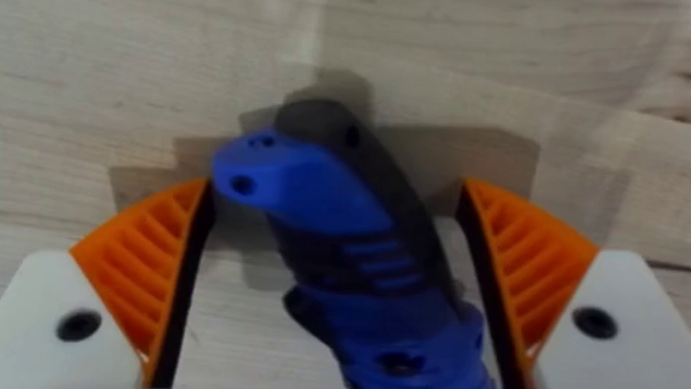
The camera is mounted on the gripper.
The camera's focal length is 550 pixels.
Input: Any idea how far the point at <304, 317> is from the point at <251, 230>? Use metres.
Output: 0.038
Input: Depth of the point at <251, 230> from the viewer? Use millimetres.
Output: 207
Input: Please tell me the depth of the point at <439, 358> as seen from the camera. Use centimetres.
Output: 20.2
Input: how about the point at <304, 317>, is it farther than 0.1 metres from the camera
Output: Yes.
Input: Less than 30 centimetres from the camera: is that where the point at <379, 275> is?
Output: Yes.
